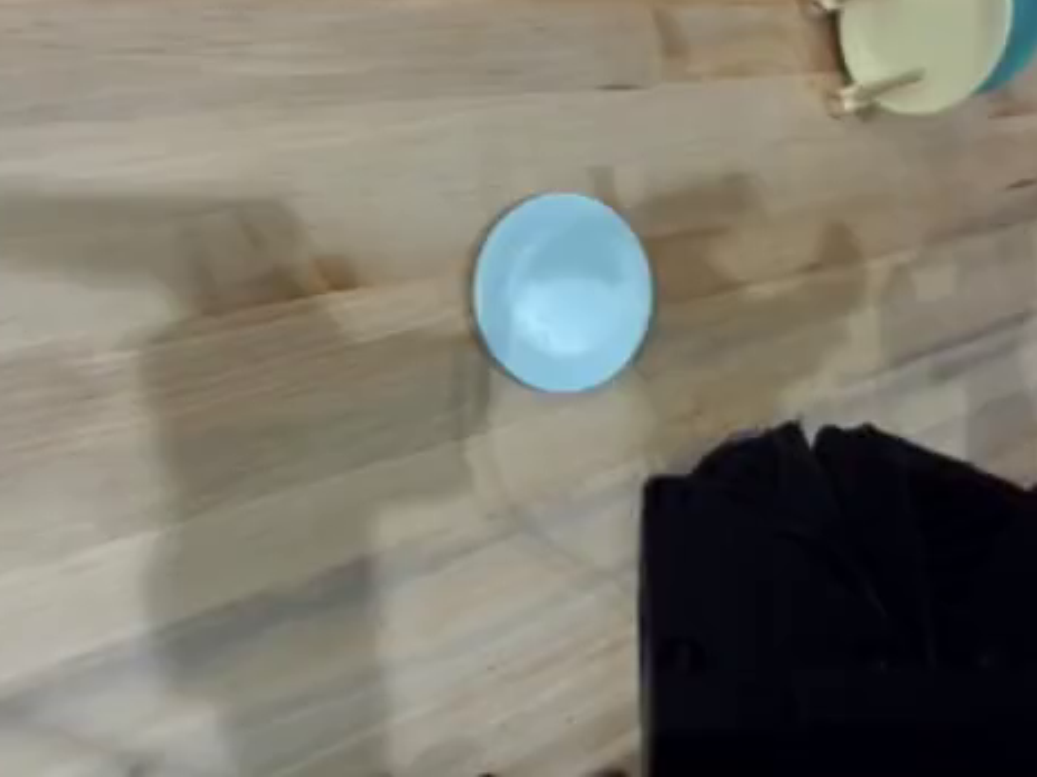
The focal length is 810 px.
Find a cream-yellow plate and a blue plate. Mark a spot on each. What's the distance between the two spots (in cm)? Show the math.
Cream-yellow plate: pixel (926, 25), depth ~ 52.4 cm
Blue plate: pixel (564, 289), depth ~ 47.5 cm
Difference across the image ~ 28.9 cm
Depth difference = 52.4 - 47.5 = 4.9 cm
Total distance = sqrt(difference across the image**2 + depth difference**2) = sqrt(28.9**2 + 4.9**2) = 29.3 cm
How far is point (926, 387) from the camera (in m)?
0.658
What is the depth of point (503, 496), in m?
0.469
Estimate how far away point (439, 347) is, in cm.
44.3
